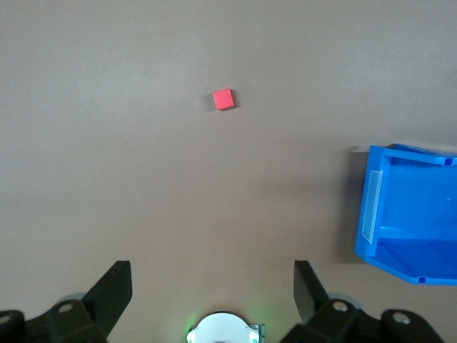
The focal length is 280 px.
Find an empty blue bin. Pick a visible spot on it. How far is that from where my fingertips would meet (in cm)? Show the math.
Where the fingertips would meet: at (213, 279), depth: about 16.4 cm
Empty blue bin: at (410, 153), depth: about 48.3 cm
Ahead = object depth - fingertip depth = 48.3 - 16.4 = 31.9 cm
Right of the fingertips: about 32.7 cm
Down from the fingertips: about -9.8 cm
Straight-line distance = sqrt(ahead^2 + right^2 + down^2) = sqrt(31.9^2 + 32.7^2 + (-9.8)^2) = 46.7 cm
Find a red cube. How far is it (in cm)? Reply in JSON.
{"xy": [224, 98], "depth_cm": 56.1}
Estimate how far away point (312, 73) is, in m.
0.56
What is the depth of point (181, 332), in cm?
72.1
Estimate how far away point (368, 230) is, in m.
0.57
